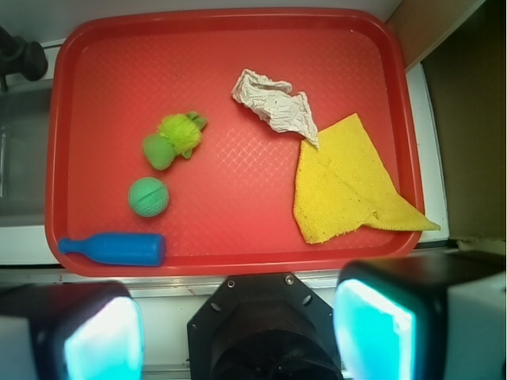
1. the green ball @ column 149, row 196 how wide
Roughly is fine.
About 4 centimeters
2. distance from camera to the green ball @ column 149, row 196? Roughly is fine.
About 25 centimeters
